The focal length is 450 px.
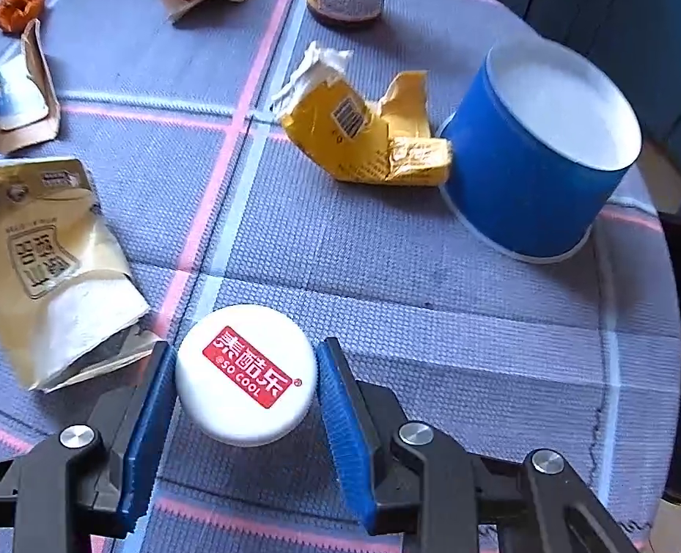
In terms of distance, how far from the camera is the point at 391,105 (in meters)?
0.187

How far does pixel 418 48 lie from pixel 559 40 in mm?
1339

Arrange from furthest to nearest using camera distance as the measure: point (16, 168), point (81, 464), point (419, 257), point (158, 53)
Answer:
point (158, 53) → point (419, 257) → point (16, 168) → point (81, 464)

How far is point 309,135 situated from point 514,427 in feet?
0.423

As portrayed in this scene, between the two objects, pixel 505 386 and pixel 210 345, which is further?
pixel 505 386

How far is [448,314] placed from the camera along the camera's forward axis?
0.521 ft

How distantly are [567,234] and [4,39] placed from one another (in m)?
0.331

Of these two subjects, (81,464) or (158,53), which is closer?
(81,464)

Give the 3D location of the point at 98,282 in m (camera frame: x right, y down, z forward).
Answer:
(-0.078, 0.003, 0.132)

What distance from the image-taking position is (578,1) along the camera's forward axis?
1058mm

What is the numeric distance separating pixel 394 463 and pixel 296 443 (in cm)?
6.2

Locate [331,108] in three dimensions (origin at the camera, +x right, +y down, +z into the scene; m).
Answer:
(-0.002, -0.061, 0.157)

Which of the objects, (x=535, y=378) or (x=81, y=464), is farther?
(x=535, y=378)

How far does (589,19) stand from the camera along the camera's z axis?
1.106 meters

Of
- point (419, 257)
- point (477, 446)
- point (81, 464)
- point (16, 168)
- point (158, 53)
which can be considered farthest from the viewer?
point (158, 53)

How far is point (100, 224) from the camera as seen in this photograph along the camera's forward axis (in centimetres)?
14.6

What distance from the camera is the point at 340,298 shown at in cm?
15.6

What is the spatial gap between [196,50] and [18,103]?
0.099m

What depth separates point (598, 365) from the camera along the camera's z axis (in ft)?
0.516

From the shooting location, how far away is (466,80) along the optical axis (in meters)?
0.214

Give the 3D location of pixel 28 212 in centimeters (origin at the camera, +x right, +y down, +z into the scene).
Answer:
(-9.9, -1.9, 11.8)

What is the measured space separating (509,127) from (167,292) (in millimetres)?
130

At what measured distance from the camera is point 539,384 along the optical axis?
152 mm
